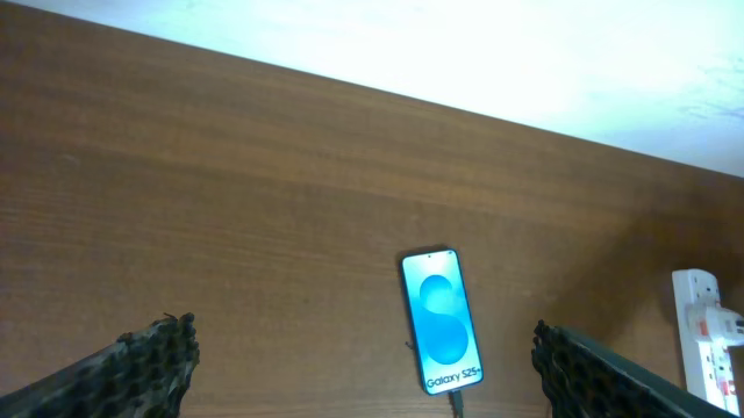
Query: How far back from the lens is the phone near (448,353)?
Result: About 43.6 centimetres from the camera.
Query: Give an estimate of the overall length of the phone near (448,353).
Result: That's around 15.9 centimetres.
